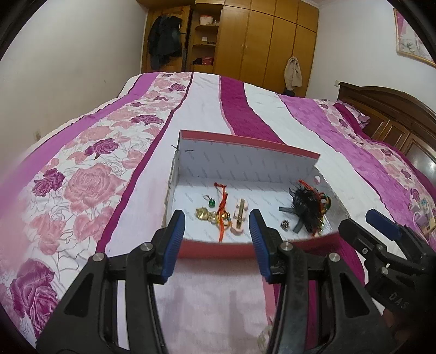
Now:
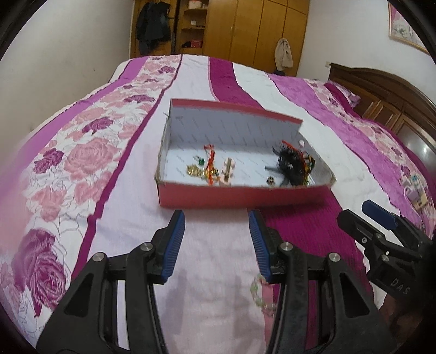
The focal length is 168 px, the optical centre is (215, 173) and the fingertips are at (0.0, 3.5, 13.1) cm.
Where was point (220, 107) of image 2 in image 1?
[234, 141]
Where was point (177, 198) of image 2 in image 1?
[186, 251]
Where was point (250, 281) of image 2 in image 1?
[258, 334]
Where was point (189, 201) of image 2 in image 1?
[198, 254]
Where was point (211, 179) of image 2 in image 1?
[222, 226]
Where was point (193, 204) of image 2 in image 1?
[203, 256]
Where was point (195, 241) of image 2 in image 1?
[204, 294]
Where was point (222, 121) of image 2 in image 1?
[235, 155]
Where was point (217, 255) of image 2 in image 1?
[226, 309]
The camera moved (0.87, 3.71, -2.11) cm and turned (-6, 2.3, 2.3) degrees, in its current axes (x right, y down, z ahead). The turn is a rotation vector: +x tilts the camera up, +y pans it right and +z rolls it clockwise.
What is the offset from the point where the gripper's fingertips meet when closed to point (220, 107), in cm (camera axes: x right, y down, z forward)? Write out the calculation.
Same point in image 1: (234, 141)
Lens distortion: too large to triangulate
Estimated depth ≈ 28.2 cm
Right of the camera ≈ 1.0 cm
Down from the camera ≈ -11.6 cm
Offset = (right, down, depth) - fingertips = (1.0, -11.6, 28.2) - (0.0, 3.5, 13.1) = (1.0, -15.1, 15.1) cm
Between the fingers? no
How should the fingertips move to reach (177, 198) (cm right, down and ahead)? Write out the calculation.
Same point in image 1: (186, 251)
Lens distortion: too large to triangulate
Estimated depth ≈ 18.8 cm
Right of the camera = (x - centre x) × depth / focal length = (177 - 215) × 18.8 / 168 = -4.3 cm
Down from the camera = (y - centre y) × depth / focal length = (198 - 173) × 18.8 / 168 = 2.8 cm
Offset = (right, down, depth) - fingertips = (-4.3, 2.8, 18.8) - (0.0, 3.5, 13.1) = (-4.3, -0.7, 5.7) cm
Between the fingers? no
